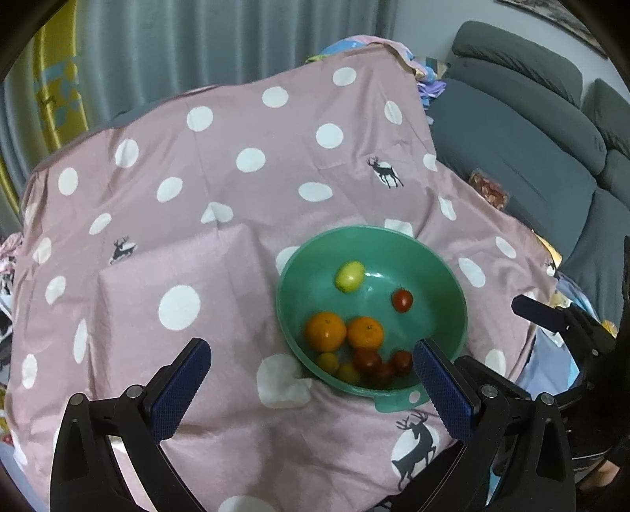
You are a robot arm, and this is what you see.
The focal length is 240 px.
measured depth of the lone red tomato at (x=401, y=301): 300 mm
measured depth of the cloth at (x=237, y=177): 497 mm
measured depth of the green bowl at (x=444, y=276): 264 mm
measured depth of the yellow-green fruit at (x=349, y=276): 308 mm
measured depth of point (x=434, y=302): 284 mm
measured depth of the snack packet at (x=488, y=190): 489 mm
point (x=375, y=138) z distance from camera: 533 mm
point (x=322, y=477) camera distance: 175 mm
